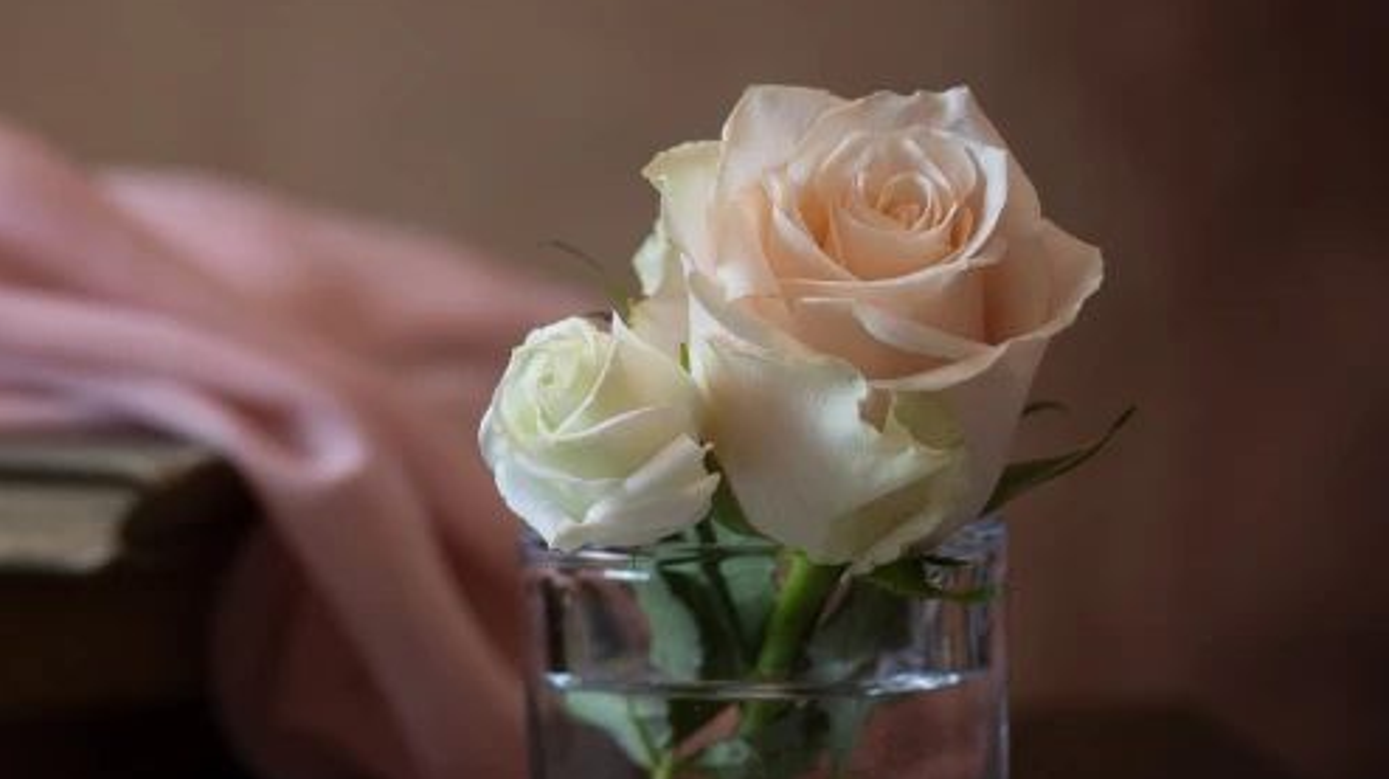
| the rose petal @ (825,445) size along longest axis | 4.9 cm. |
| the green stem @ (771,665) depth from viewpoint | 62.2 cm. |
